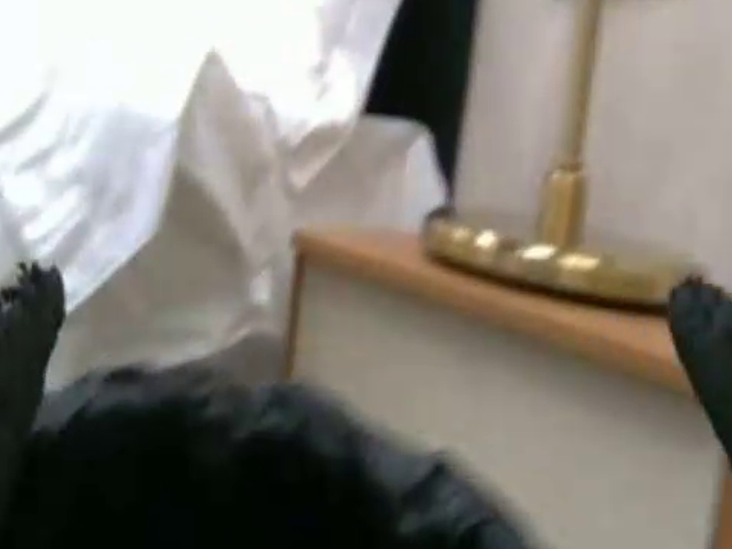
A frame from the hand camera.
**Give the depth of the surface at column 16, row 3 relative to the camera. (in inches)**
approx. 20.0 in

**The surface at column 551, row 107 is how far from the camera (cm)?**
approx. 93.4 cm

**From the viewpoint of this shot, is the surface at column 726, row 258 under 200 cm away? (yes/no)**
yes

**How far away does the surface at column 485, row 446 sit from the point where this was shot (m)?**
approx. 0.528 m

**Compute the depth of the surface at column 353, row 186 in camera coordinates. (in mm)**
approx. 836 mm

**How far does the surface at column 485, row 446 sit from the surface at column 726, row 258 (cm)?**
approx. 41.3 cm

